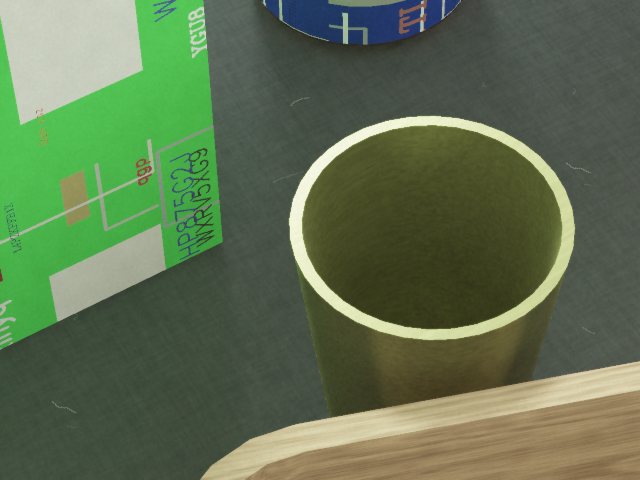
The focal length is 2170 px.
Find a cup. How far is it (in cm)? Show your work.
Location: (428, 261)
Endpoints: (411, 117), (462, 393)
Size in pixels = sqrt((462 - 411)**2 + (393 - 117)**2) = 281 px
Physical size ~ 7.2 cm
Depth = focal length * physical size / size in pixels = 2170 * 7.2 / 281 = 55.6 cm
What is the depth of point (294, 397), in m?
0.618
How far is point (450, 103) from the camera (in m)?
0.686
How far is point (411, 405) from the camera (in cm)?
51.5
